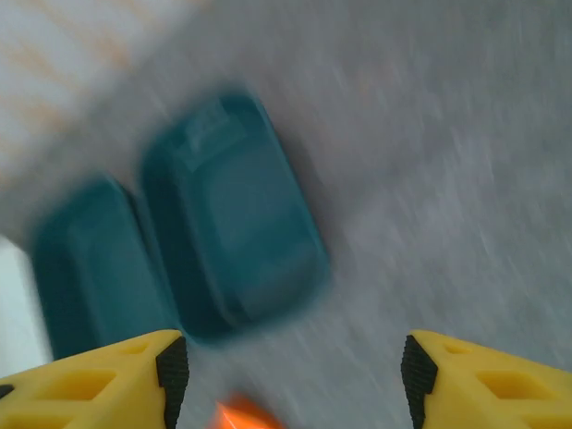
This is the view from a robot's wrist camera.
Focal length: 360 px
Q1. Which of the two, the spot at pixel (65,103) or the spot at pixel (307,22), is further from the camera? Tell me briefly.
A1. It's the spot at pixel (65,103).

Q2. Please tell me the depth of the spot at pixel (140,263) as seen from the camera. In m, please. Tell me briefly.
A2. I'd say 0.454 metres.

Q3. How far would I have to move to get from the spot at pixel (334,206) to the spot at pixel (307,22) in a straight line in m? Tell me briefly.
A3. Best guess: 0.223 metres.

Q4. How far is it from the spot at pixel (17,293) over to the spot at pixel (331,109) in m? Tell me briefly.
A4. Roughly 0.493 metres.

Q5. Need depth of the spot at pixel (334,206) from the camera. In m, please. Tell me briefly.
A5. It's 0.374 metres away.

